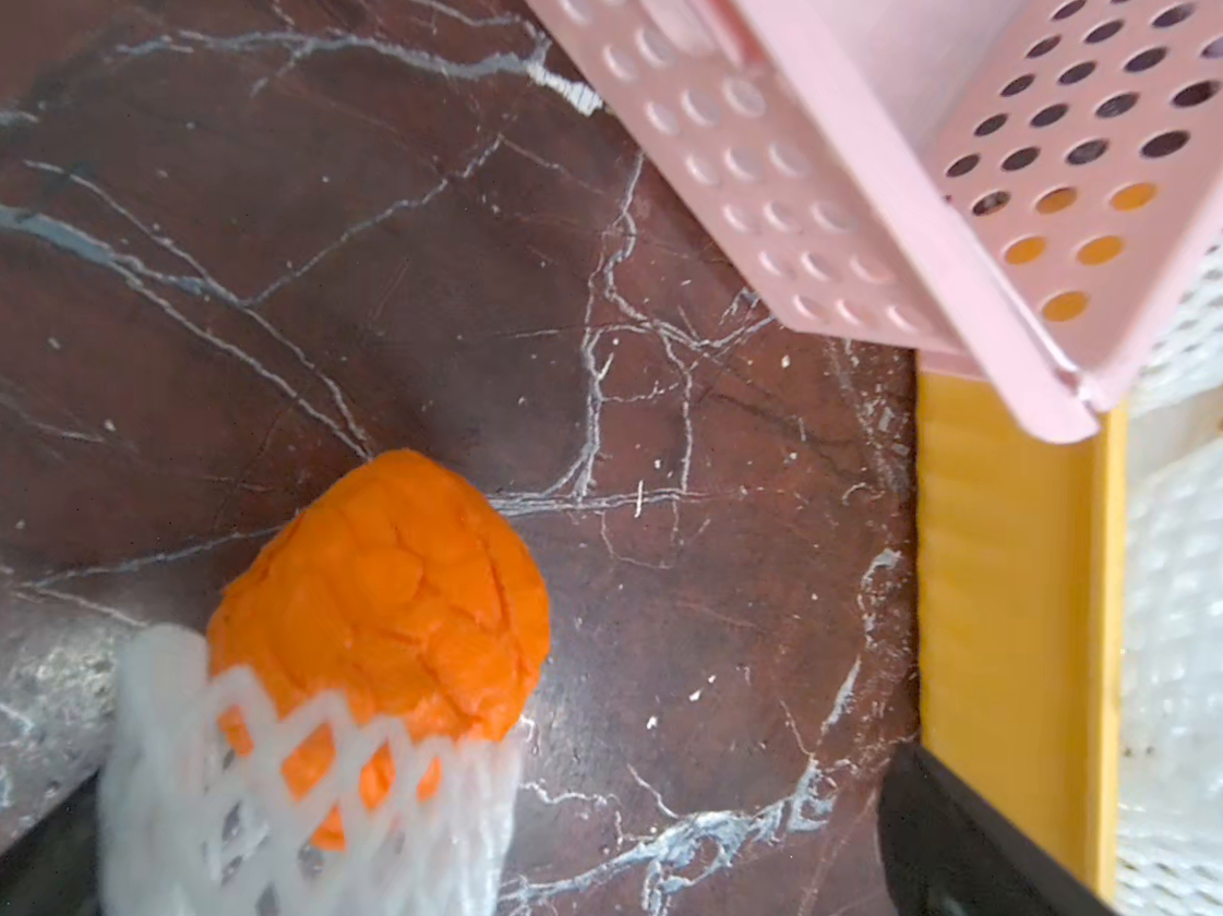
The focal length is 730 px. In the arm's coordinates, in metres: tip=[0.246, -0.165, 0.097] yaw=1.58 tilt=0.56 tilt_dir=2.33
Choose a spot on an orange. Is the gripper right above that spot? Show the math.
Orange: at (378, 592)
Going straight down, the gripper lands at: (456, 692)
Offset right in the image ≈ -0.011 m
Offset up in the image ≈ 0.015 m
Image right, in the arm's axes = (cos(yaw), sin(yaw)) = (cos(1.58), sin(1.58)) = (-0.009, 1.000)
Image up, in the arm's axes = (-sin(yaw), cos(yaw)) = (-1.000, -0.009)
Move = offset right * image right + offset up * image up = -0.011 * (-0.009, 1.000) + 0.015 * (-1.000, -0.009) = (-0.015, -0.011) m
Goal = tip + move = (0.246, -0.165) + (-0.015, -0.011) = (0.231, -0.176) m
Distance to move = sqrt((-0.015)^2 + (-0.011)^2) = 0.019 m
Lined up (within 0.02 m)? 0.019 < 0.02, so yes
